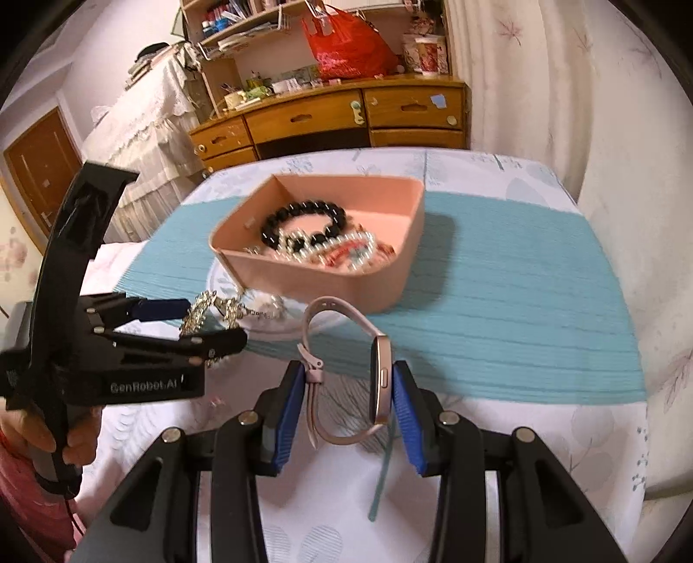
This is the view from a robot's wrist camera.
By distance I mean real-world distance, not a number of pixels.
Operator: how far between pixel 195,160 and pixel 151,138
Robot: 294 mm.
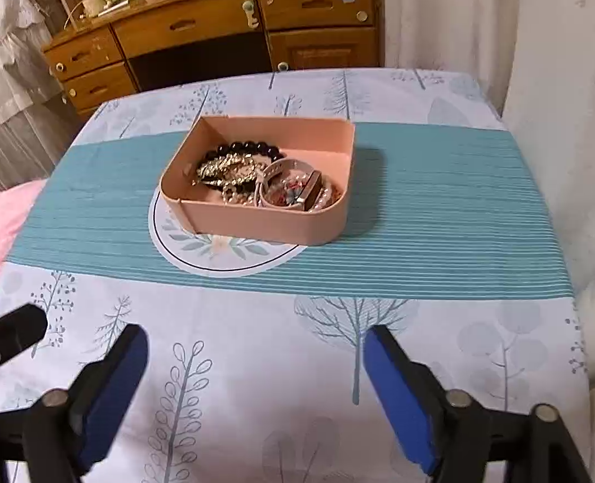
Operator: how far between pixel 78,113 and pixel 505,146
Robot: 1422 mm.
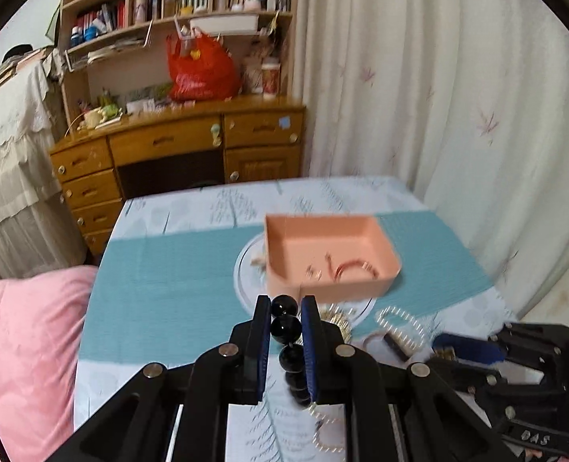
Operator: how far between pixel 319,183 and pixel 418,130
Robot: 298 mm.
